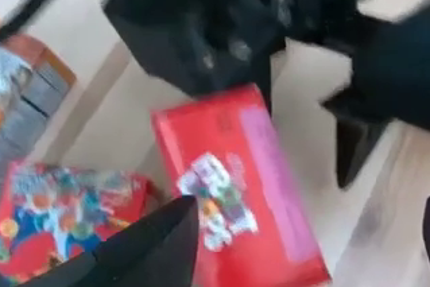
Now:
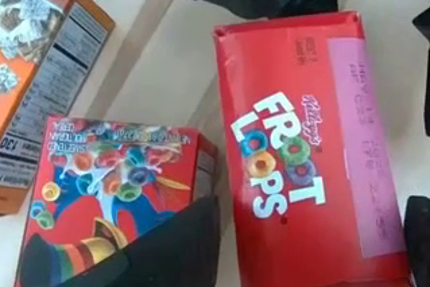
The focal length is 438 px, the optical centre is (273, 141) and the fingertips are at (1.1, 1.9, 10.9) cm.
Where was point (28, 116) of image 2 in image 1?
out of view
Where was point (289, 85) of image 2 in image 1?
[216, 148]
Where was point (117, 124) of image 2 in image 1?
[76, 169]
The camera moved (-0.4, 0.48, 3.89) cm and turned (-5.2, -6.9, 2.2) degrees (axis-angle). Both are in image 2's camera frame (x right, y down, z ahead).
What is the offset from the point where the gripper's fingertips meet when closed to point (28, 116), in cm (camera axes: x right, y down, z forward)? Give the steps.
Match in image 1: out of view, so can't triangulate
Depth ≈ 21.3 cm
Right of the camera = (x − centre x) × depth ÷ focal length = (28 − 273) × 21.3 ÷ 438 = -11.9 cm
Down from the camera = (y − centre y) × depth ÷ focal length = (116 − 141) × 21.3 ÷ 438 = -1.2 cm
From the fingertips = (right, down, depth) − fingertips = (-11.9, -1.2, 21.3) − (1.1, 1.9, 10.9) = (-13.0, -3.1, 10.4) cm
Would closing now pinch that exact spot? no
